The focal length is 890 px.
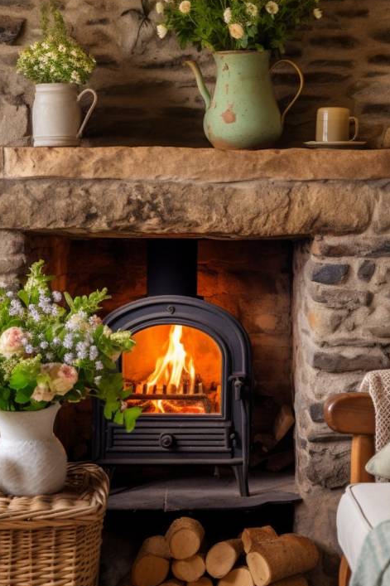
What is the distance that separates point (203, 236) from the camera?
298 cm

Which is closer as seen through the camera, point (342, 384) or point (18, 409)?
point (18, 409)

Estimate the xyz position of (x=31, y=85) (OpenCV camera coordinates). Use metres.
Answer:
(-0.55, -0.69, 2.99)

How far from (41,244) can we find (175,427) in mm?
785

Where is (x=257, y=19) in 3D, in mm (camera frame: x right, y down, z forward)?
(192, -843, 2728)

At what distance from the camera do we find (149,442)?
9.82 ft

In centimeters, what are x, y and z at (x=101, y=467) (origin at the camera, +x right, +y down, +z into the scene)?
(-31, 59, 300)

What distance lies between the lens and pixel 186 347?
3.30 meters

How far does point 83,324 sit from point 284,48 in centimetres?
128

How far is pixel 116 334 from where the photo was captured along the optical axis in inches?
93.3

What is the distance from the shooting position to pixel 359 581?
1.91 metres

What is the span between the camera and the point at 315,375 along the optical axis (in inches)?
113

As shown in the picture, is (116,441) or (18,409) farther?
(116,441)

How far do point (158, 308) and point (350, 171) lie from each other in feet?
2.52

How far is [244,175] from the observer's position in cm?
278

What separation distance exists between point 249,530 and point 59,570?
27.4 inches

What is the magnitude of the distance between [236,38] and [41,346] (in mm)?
1162

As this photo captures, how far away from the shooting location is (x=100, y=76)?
3042mm

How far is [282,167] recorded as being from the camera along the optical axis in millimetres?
2771

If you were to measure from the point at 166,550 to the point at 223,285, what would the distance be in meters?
1.11
